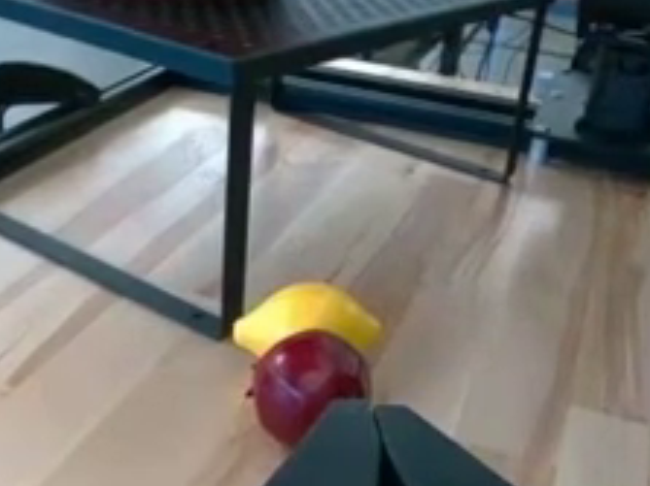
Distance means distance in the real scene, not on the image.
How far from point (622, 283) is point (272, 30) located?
265 mm

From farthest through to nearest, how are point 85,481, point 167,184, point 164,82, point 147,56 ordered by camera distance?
point 164,82 → point 167,184 → point 147,56 → point 85,481

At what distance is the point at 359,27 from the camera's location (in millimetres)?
467

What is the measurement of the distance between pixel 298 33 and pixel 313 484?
378mm

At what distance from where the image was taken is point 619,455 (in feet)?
1.32

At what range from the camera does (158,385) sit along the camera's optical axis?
41.2 centimetres

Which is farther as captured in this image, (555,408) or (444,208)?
(444,208)

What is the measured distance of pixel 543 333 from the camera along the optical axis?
1.625ft

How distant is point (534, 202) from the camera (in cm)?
67.6

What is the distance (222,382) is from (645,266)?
301 millimetres

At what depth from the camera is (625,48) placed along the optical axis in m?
0.72

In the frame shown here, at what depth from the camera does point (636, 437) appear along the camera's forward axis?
41.5 centimetres

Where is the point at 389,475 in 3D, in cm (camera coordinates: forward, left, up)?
(8.6, -0.6, -2.1)

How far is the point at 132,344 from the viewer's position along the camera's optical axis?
1.446ft

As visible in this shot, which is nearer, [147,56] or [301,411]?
[301,411]

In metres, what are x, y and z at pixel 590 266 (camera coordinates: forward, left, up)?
(0.583, -0.160, -0.015)

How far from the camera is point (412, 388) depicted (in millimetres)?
433

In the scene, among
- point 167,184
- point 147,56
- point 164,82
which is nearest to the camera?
point 147,56

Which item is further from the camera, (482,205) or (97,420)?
(482,205)

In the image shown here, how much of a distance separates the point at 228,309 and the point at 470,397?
12.0 cm

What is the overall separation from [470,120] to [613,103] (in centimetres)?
11.2

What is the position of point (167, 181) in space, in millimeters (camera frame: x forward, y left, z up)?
(637, 107, 41)

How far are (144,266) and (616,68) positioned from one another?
0.41m
